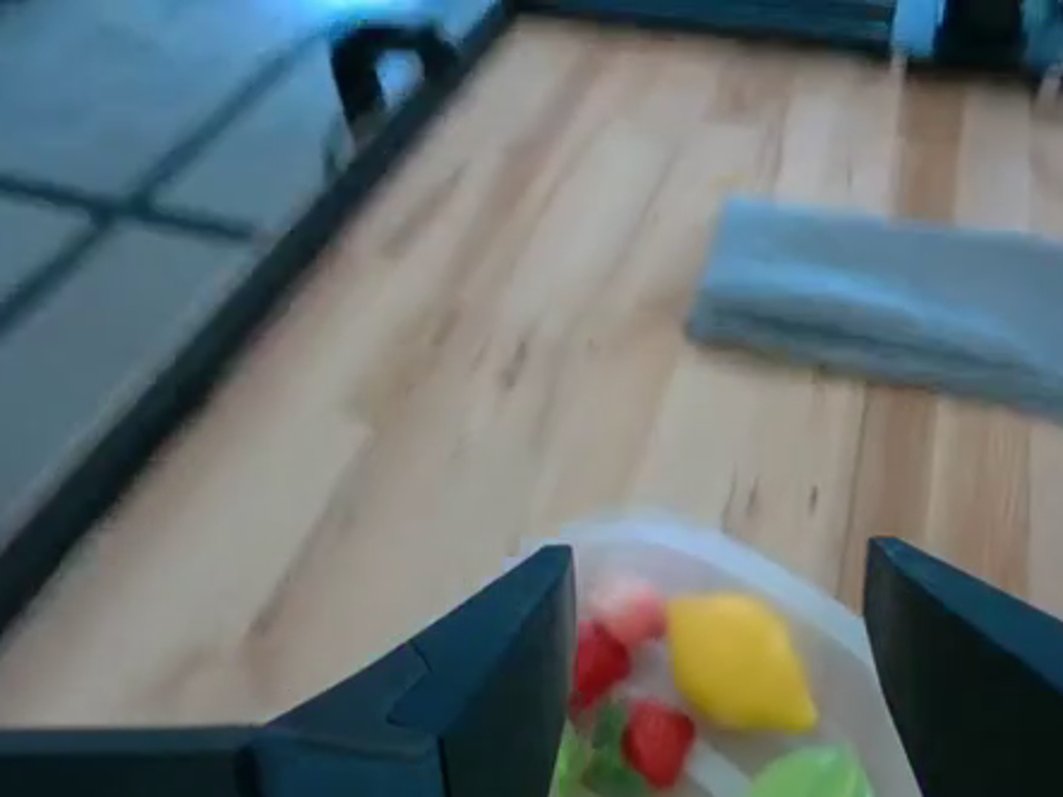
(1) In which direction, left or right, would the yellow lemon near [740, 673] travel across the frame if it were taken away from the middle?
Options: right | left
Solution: right
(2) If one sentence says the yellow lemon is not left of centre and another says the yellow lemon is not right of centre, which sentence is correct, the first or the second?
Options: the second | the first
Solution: the first
